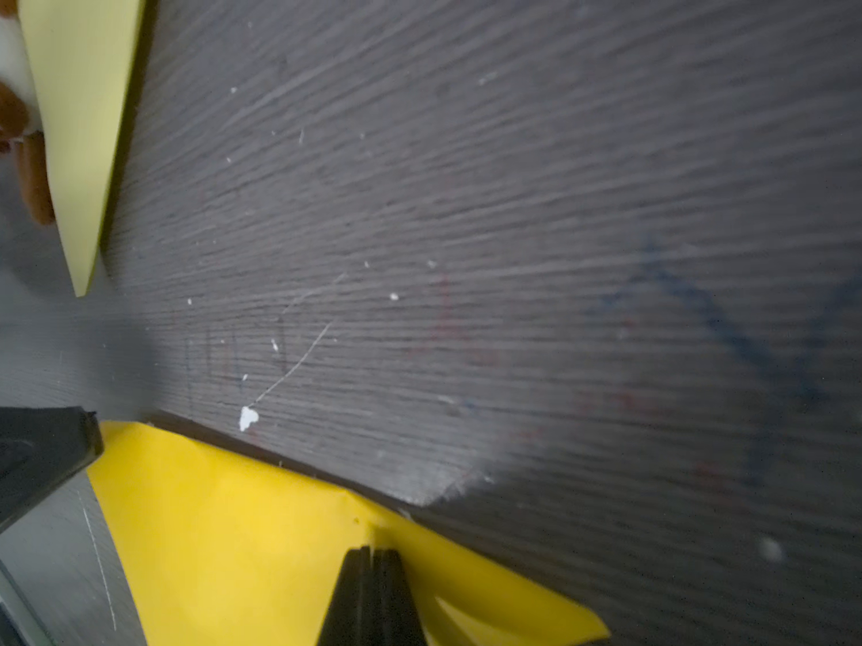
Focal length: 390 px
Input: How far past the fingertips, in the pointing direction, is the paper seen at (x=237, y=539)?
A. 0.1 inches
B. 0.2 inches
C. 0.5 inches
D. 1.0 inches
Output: D.
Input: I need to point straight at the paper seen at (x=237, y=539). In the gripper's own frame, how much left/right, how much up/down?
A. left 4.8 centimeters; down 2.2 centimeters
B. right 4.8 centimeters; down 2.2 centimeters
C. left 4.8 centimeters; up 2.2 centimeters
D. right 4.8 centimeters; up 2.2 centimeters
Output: A.
